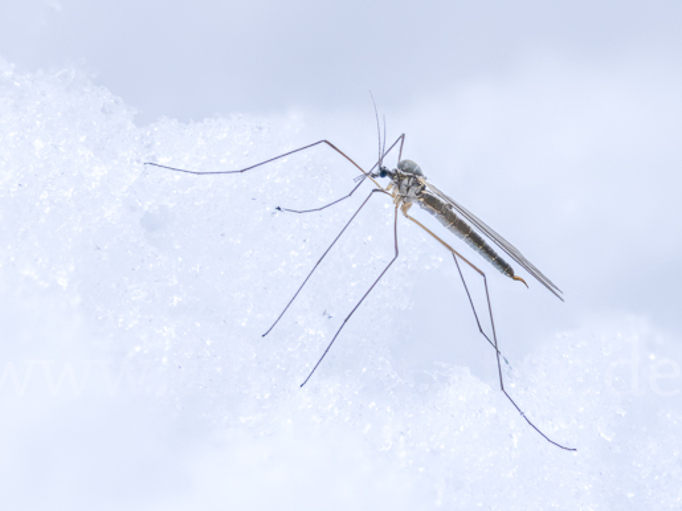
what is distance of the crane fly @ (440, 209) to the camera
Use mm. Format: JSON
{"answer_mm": 38}
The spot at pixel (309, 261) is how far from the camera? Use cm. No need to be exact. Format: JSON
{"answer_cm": 4}
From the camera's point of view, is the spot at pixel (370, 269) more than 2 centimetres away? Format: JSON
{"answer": true}
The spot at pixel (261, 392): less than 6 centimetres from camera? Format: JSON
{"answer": true}
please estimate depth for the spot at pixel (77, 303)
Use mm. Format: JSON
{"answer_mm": 36}
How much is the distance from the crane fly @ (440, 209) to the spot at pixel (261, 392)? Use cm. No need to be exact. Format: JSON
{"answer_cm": 1}
